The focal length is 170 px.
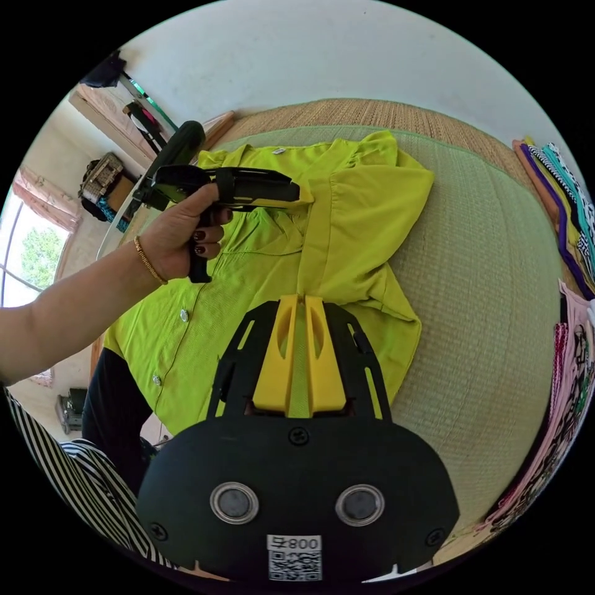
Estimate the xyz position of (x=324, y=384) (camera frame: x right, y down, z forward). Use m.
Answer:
(0.011, 0.033, 0.066)

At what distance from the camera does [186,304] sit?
265mm

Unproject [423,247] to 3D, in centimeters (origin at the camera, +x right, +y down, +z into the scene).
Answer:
(15.6, -7.1, 17.7)

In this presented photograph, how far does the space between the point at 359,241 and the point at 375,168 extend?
128mm

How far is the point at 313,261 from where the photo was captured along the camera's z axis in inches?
7.64

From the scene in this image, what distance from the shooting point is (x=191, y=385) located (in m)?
0.218

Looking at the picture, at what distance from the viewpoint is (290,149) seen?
30.2 centimetres

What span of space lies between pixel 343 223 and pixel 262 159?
0.308m

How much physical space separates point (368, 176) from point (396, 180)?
0.043 meters

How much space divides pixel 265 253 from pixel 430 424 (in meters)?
0.299

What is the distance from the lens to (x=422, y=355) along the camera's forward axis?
0.150 metres

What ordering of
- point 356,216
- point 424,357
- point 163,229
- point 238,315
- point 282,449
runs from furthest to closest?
point 238,315 → point 356,216 → point 424,357 → point 163,229 → point 282,449

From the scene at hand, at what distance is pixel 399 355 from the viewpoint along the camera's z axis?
15.0 centimetres

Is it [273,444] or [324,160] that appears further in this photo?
[324,160]

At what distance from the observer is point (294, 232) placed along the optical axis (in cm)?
23.1

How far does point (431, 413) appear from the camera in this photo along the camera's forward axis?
0.424 ft

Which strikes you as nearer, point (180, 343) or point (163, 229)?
point (163, 229)

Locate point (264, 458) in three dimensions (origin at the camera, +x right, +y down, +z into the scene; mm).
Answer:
(-10, 45, 38)

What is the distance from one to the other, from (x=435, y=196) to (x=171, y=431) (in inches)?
22.74

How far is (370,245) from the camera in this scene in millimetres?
186

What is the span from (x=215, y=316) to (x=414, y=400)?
0.275m

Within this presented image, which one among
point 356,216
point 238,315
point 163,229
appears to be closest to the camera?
point 163,229
